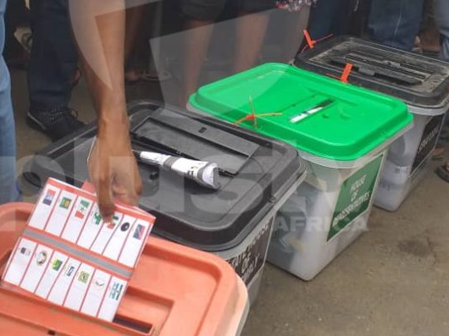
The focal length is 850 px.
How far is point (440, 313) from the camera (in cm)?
207.3
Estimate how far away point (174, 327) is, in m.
1.287
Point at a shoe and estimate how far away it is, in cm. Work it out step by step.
Pixel: (54, 122)
Edges: (27, 118), (84, 126)
Size in the image = sqrt((84 - 27)^2 + (126 - 118)^2) = 58 px
Physical size: about 18.0 cm
Distance from the camera = focal length * physical size / size in the image = 850 * 18.0 / 58 = 263.8 cm
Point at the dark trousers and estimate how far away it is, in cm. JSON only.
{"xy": [51, 25], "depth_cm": 253.3}
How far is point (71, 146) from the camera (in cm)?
175.7
